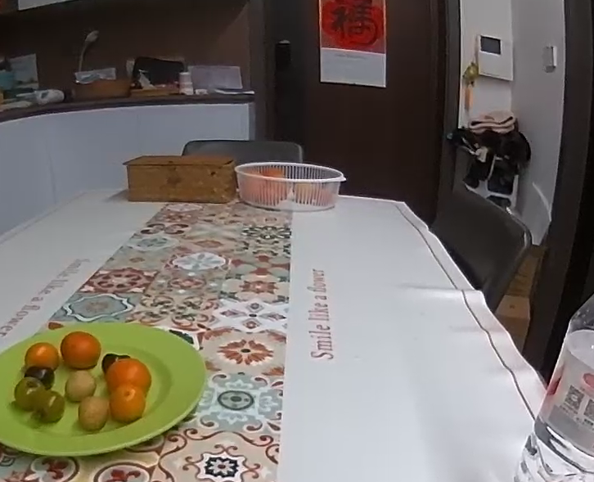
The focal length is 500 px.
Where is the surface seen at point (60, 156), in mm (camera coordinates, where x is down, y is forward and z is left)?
(-416, 2065, 1015)

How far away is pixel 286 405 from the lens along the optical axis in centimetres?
43.4

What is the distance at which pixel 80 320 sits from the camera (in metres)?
0.56

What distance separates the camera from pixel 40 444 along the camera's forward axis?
0.32 m

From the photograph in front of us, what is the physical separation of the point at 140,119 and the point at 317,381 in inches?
72.26

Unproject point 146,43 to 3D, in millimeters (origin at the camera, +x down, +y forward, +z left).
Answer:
(-966, 2208, 643)

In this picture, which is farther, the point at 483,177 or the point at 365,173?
the point at 365,173

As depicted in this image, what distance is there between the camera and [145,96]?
6.821 feet

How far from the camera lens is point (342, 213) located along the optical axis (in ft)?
3.82

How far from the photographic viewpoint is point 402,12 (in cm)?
237.9

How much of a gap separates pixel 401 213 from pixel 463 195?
9.10 inches

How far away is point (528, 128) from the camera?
211.6 centimetres

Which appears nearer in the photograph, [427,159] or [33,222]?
[33,222]

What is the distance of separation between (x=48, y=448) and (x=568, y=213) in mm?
2009

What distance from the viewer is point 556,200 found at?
1.87 metres

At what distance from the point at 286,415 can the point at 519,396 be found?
0.852 ft

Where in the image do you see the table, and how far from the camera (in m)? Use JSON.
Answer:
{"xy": [411, 388], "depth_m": 0.481}

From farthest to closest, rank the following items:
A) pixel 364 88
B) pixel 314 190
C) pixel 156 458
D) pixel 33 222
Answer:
pixel 364 88
pixel 314 190
pixel 33 222
pixel 156 458
